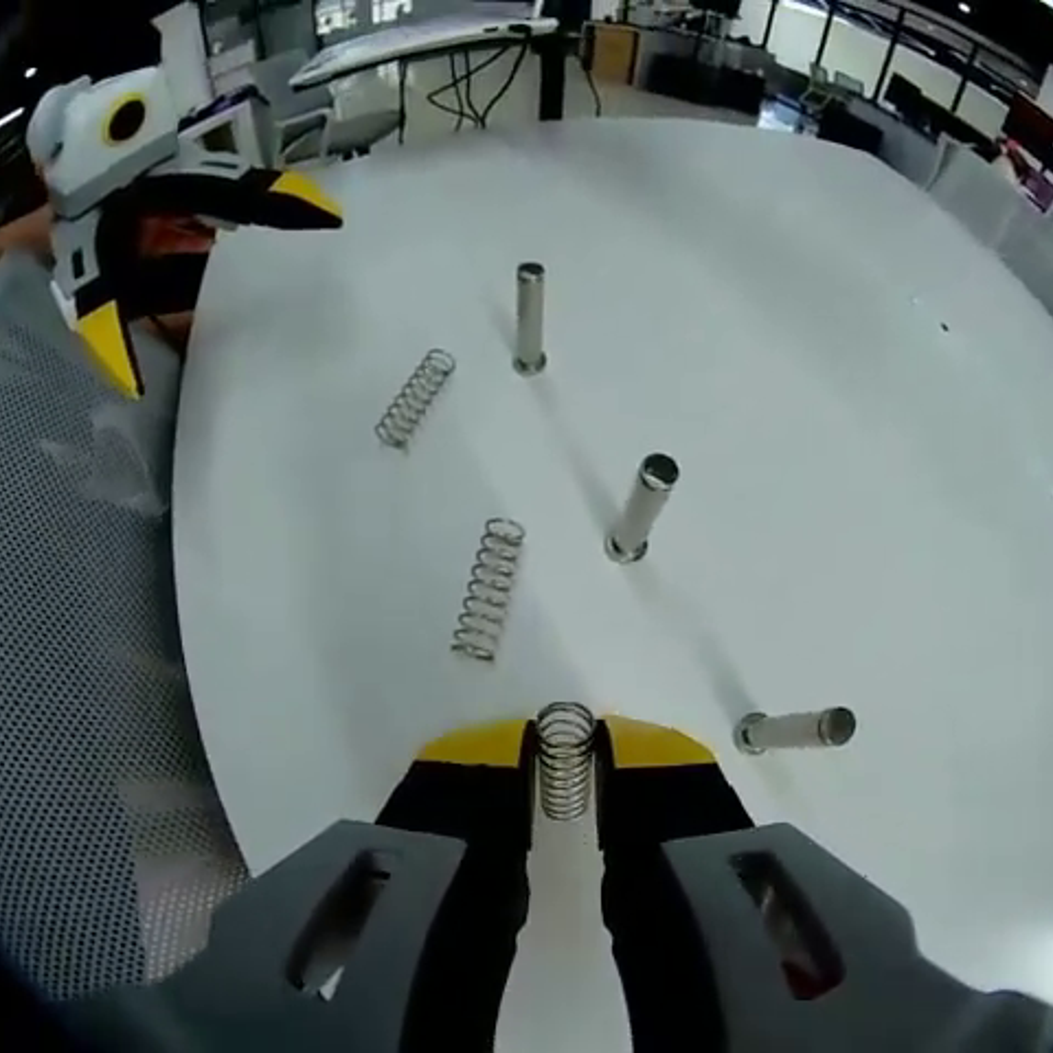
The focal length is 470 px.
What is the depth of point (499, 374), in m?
0.23
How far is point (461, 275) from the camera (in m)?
0.27
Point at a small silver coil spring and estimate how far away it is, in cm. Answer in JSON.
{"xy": [402, 417], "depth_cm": 21.1}
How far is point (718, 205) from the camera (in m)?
0.34
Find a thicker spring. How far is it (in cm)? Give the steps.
Position in the image: (503, 536)
Endpoints: (471, 657), (509, 520)
Span in the image = √((509 - 471)² + (657 - 520)²) = 142 px
Real span ≈ 5.7 cm
Depth = focal length · real span / span in the image = 470 · 5.7 / 142 = 18.9 cm
